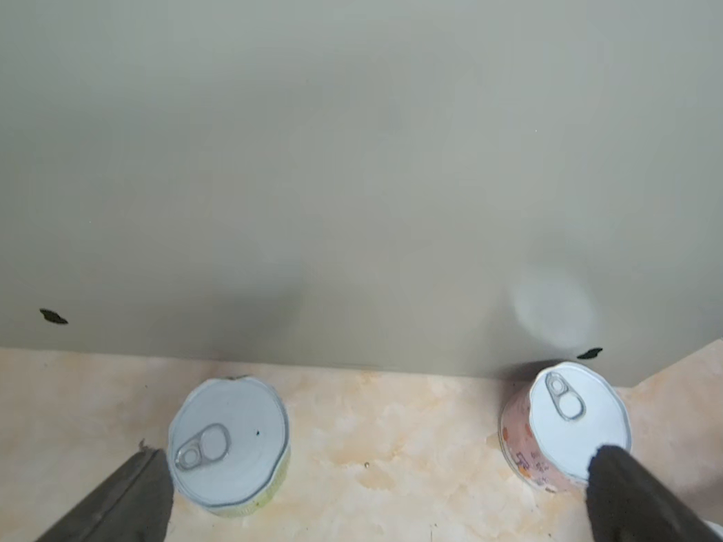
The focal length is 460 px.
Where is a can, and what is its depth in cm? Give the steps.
Location: (566, 416)
Opposite edges: (514, 470), (611, 387)
Size in pixels = sqrt((611 - 514)^2 + (470 - 387)^2) = 128 px
Actual size ≈ 9.1 cm
Depth = focal length * actual size / size in pixels = 460 * 9.1 / 128 = 32.7 cm
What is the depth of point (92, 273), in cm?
26.2
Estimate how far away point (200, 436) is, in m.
0.29
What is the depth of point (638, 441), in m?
0.38
